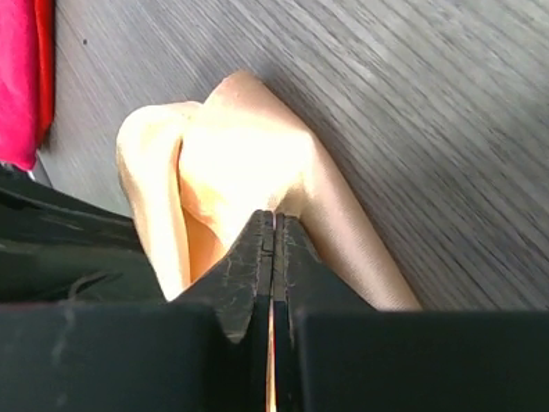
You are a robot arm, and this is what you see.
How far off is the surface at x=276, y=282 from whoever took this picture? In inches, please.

about 3.8 in

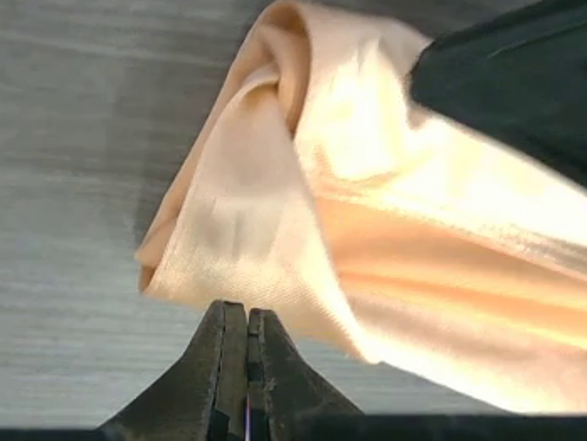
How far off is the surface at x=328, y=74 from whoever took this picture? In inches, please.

about 6.1 in

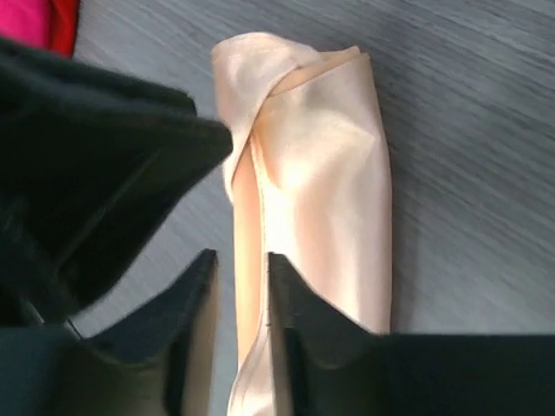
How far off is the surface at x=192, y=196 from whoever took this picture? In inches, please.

about 10.8 in

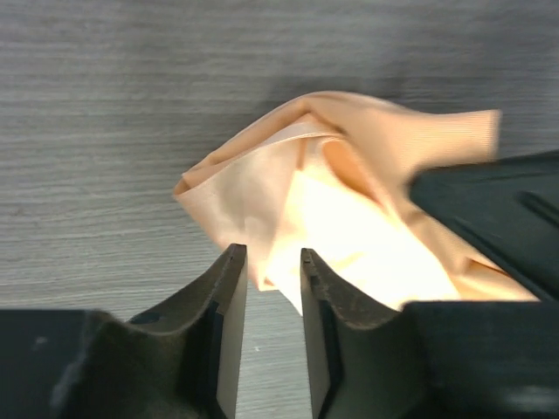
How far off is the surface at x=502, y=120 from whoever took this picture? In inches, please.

about 7.8 in

